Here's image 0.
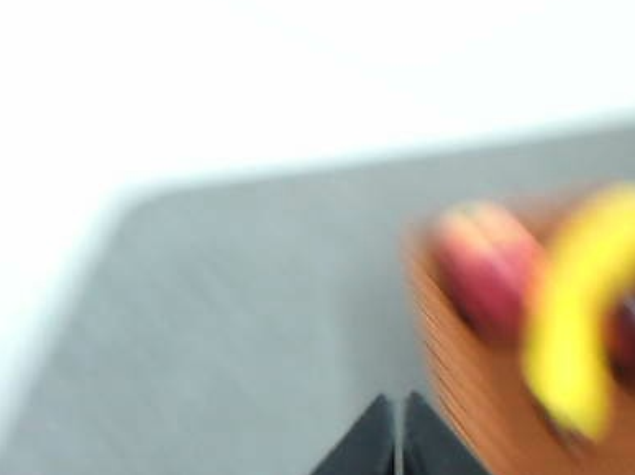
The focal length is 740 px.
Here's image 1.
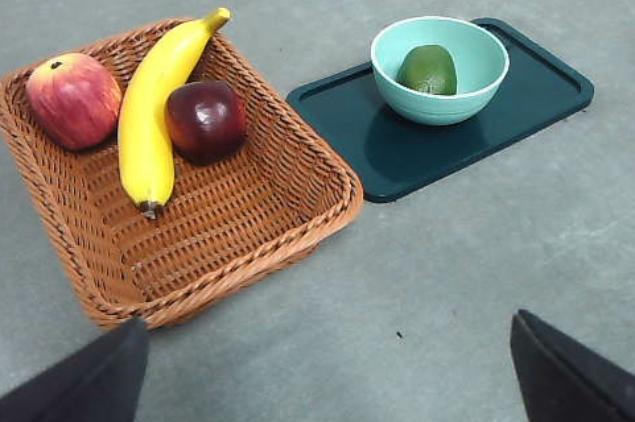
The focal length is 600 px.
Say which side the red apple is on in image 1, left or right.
Left.
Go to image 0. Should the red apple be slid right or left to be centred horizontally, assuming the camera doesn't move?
Left.
